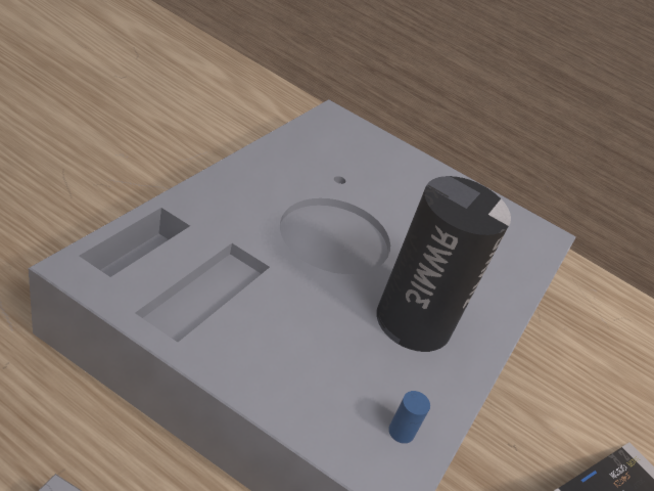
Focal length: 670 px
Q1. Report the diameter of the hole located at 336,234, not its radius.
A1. 5 cm

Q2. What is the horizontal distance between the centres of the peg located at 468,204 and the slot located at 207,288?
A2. 8 cm

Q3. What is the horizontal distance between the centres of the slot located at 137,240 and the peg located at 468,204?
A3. 10 cm

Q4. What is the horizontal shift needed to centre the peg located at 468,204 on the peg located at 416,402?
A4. 5 cm

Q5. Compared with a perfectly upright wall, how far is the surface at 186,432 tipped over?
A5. 0 deg

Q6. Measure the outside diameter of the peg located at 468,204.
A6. 3 cm

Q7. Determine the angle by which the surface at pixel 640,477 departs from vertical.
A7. 68 deg

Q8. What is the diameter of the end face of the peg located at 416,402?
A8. 1 cm

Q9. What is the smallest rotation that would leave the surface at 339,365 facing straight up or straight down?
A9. 0 deg

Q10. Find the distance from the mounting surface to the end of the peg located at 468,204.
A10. 6 cm

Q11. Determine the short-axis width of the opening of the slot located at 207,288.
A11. 2 cm

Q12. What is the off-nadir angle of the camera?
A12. 50 deg

